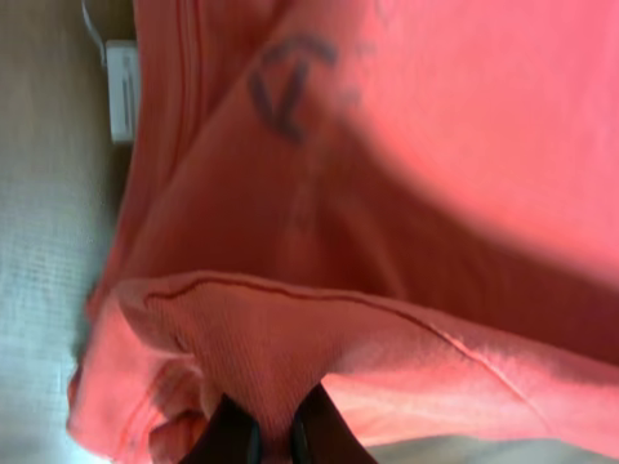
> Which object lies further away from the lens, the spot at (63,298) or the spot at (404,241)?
spot at (404,241)
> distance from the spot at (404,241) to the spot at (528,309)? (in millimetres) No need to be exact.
105
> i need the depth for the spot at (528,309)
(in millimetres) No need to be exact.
261
